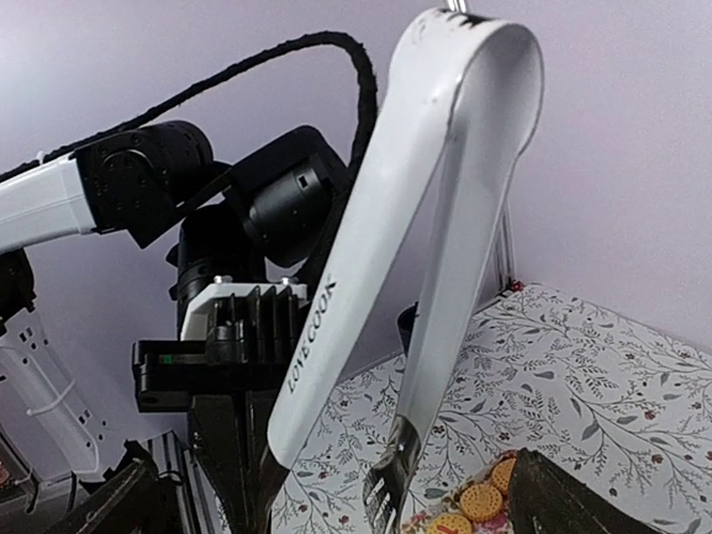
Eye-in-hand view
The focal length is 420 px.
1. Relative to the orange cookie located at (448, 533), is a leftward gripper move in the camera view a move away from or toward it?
away from
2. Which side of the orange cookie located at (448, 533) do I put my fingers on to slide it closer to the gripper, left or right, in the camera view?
right
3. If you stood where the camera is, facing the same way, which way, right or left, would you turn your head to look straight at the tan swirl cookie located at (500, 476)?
right
